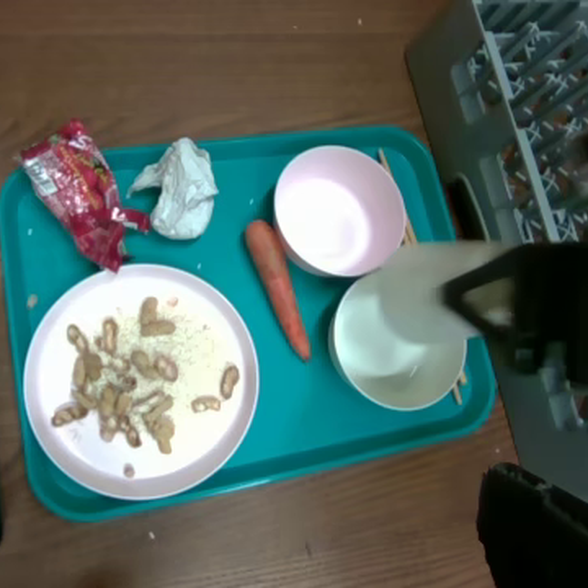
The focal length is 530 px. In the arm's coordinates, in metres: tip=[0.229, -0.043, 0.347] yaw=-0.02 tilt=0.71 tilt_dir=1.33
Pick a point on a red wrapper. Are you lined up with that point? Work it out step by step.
Red wrapper: pixel (61, 162)
Going straight down, the gripper lands at: (145, 435)
Error right in the picture ≈ -0.080 m
Error up in the picture ≈ 0.218 m
Picture right, in the arm's axes = (cos(yaw), sin(yaw)) = (cos(-0.02), sin(-0.02)) = (1.000, -0.020)
Picture up, in the arm's axes = (-sin(yaw), cos(yaw)) = (0.020, 1.000)
Move = error right × picture right + error up × picture up = -0.080 × (1.000, -0.020) + 0.218 × (0.020, 1.000) = (-0.076, 0.220) m
New position = tip + move = (0.229, -0.043) + (-0.076, 0.220) = (0.153, 0.177) m
Length of the move = √((-0.076)² + 0.220²) = 0.233 m
Lined up (within 0.02 m)? 0.233 ≥ 0.02, so no
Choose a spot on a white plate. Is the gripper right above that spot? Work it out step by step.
White plate: pixel (108, 293)
Going straight down, the gripper lands at: (145, 435)
Error right in the picture ≈ -0.035 m
Error up in the picture ≈ 0.115 m
Picture right, in the arm's axes = (cos(yaw), sin(yaw)) = (cos(-0.02), sin(-0.02)) = (1.000, -0.020)
Picture up, in the arm's axes = (-sin(yaw), cos(yaw)) = (0.020, 1.000)
Move = error right × picture right + error up × picture up = -0.035 × (1.000, -0.020) + 0.115 × (0.020, 1.000) = (-0.033, 0.116) m
New position = tip + move = (0.229, -0.043) + (-0.033, 0.116) = (0.196, 0.073) m
Length of the move = √((-0.033)² + 0.116²) = 0.121 m
Lined up (within 0.02 m)? 0.121 ≥ 0.02, so no
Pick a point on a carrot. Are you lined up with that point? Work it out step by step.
Carrot: pixel (262, 237)
Going straight down, the gripper lands at: (145, 435)
Error right in the picture ≈ 0.092 m
Error up in the picture ≈ 0.168 m
Picture right, in the arm's axes = (cos(yaw), sin(yaw)) = (cos(-0.02), sin(-0.02)) = (1.000, -0.020)
Picture up, in the arm's axes = (-sin(yaw), cos(yaw)) = (0.020, 1.000)
Move = error right × picture right + error up × picture up = 0.092 × (1.000, -0.020) + 0.168 × (0.020, 1.000) = (0.095, 0.166) m
New position = tip + move = (0.229, -0.043) + (0.095, 0.166) = (0.324, 0.123) m
Length of the move = √(0.095² + 0.166²) = 0.191 m
Lined up (within 0.02 m)? 0.191 ≥ 0.02, so no
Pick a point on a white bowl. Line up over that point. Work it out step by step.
White bowl: pixel (342, 219)
Going straight down, the gripper lands at: (145, 435)
Error right in the picture ≈ 0.172 m
Error up in the picture ≈ 0.196 m
Picture right, in the arm's axes = (cos(yaw), sin(yaw)) = (cos(-0.02), sin(-0.02)) = (1.000, -0.020)
Picture up, in the arm's axes = (-sin(yaw), cos(yaw)) = (0.020, 1.000)
Move = error right × picture right + error up × picture up = 0.172 × (1.000, -0.020) + 0.196 × (0.020, 1.000) = (0.176, 0.193) m
New position = tip + move = (0.229, -0.043) + (0.176, 0.193) = (0.405, 0.150) m
Length of the move = √(0.176² + 0.193²) = 0.261 m
Lined up before moving (within 0.02 m)? 0.261 ≥ 0.02, so no
